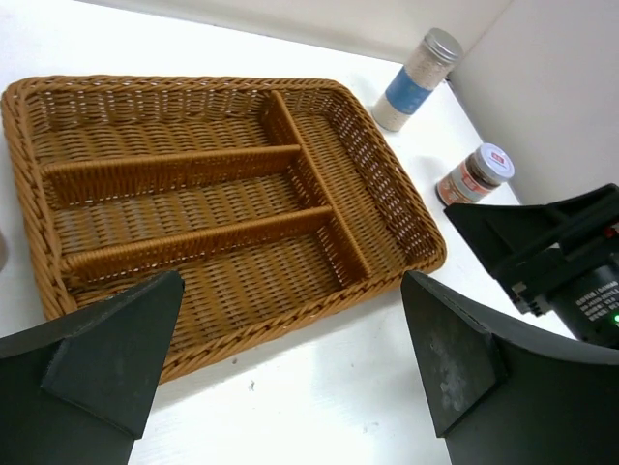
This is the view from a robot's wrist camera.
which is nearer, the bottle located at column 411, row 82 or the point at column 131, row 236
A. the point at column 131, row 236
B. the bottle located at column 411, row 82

A

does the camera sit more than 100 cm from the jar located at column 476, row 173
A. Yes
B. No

B

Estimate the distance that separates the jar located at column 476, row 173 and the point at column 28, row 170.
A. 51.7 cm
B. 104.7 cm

A

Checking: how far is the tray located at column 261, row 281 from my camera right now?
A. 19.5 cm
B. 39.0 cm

B

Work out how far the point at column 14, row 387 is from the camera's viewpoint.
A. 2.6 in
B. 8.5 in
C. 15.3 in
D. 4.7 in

A

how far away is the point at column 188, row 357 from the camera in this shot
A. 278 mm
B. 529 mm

A

